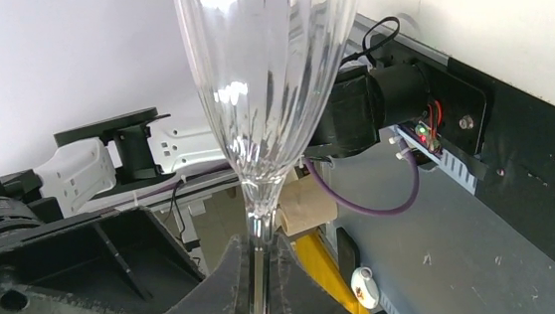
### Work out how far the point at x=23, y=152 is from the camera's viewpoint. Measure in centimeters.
Around 67.2 centimeters.

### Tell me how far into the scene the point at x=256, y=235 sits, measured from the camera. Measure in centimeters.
The depth is 12.1 centimeters.

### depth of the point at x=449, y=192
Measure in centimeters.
Approximately 48.8 centimeters.

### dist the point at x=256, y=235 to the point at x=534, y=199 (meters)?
Looks like 0.338 meters.

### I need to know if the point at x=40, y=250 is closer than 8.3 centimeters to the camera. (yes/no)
no

